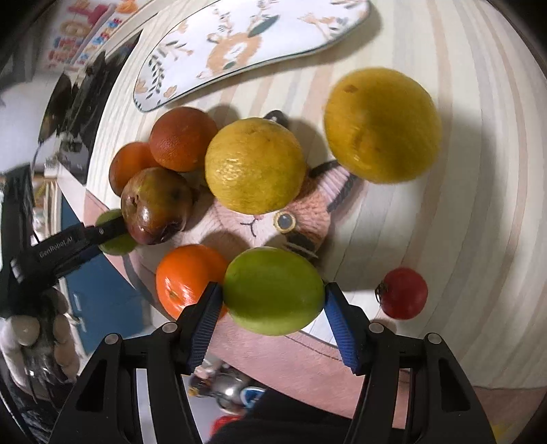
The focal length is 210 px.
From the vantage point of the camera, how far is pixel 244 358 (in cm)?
17.2

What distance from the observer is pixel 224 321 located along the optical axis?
0.177 meters

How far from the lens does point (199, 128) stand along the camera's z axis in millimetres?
131

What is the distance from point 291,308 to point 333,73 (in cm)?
16.4

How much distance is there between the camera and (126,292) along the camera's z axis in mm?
1229

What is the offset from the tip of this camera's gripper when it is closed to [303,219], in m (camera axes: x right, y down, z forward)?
(0.020, -0.045, 0.012)

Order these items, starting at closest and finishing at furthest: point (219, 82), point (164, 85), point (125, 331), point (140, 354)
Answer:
1. point (140, 354)
2. point (219, 82)
3. point (164, 85)
4. point (125, 331)

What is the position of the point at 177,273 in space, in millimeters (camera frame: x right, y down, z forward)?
(-63, 27, 131)

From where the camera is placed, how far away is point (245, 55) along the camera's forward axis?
0.463ft

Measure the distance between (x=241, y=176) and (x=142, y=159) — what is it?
0.133m

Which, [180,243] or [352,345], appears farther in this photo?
[180,243]

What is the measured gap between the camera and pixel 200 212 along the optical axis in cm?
17.8

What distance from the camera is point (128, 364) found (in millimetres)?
56

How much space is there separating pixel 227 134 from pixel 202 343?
104 millimetres

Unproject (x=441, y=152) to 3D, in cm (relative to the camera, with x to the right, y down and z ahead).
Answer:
(11.2, -5.3, 9.9)

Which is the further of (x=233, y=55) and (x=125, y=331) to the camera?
(x=125, y=331)

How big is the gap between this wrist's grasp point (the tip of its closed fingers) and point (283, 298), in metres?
0.027

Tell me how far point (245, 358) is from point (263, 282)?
11.6 centimetres

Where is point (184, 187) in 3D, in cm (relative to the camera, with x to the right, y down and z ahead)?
(-6.8, -3.5, 15.3)

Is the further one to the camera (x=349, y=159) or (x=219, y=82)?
(x=219, y=82)

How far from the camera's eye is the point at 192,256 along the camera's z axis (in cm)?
13.8

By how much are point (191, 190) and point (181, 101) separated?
0.114 m

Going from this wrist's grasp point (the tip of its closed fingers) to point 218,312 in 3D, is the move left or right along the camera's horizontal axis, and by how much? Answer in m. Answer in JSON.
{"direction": "left", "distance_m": 0.030}

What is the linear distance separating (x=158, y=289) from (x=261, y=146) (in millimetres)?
126

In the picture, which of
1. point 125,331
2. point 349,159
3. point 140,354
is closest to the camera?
point 140,354

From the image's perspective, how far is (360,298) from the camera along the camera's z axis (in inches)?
5.08

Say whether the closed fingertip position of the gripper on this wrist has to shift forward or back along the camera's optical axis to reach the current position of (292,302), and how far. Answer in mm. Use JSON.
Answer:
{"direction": "back", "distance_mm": 27}
